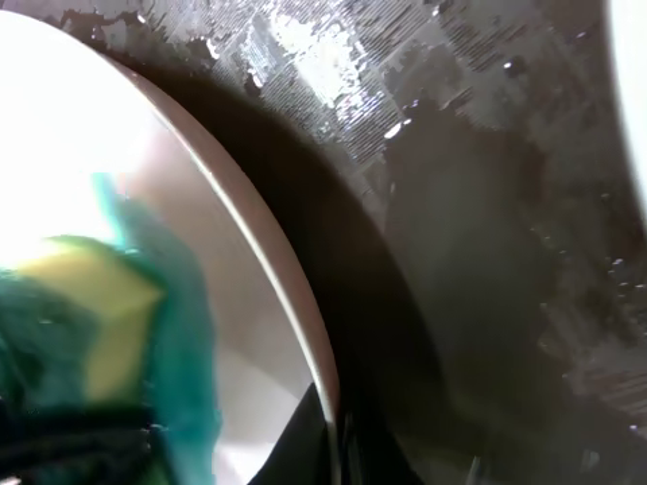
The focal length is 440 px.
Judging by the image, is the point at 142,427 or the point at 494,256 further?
the point at 142,427

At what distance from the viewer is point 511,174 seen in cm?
7.0

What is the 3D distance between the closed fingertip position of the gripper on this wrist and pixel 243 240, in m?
0.040

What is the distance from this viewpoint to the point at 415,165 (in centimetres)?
7.8

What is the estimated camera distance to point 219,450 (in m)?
0.119

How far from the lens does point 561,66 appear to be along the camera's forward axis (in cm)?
6.3

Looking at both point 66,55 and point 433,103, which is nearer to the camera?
point 433,103

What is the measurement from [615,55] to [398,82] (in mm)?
32

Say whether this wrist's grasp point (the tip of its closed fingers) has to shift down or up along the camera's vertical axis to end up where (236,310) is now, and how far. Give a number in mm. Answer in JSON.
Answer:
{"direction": "up", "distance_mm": 19}

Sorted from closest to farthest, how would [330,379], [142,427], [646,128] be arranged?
[646,128]
[330,379]
[142,427]

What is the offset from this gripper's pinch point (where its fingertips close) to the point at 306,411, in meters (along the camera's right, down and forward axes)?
(-0.006, -0.005, -0.018)

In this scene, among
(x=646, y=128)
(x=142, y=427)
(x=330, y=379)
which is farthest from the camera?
(x=142, y=427)

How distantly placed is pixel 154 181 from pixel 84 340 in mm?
41

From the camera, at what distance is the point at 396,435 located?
0.310 ft

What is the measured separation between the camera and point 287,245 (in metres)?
0.093

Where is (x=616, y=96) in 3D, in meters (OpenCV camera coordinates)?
(0.042, -0.021, 0.060)

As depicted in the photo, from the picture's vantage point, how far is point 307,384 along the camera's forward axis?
99mm

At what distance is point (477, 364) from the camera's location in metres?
0.081

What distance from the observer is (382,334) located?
3.54 inches

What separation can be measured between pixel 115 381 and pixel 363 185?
0.081 metres

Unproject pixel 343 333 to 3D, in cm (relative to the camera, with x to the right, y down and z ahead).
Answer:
(0.4, 2.0, 9.5)

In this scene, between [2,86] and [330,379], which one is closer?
[330,379]

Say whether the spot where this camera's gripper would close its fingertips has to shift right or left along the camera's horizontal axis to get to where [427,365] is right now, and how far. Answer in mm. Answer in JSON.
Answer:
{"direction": "right", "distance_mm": 18}

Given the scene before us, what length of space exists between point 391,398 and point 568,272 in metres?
0.044

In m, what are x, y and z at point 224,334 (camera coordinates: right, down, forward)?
(-0.024, 0.022, 0.107)

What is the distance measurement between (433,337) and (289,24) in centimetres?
6.6

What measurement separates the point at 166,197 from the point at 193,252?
0.047ft
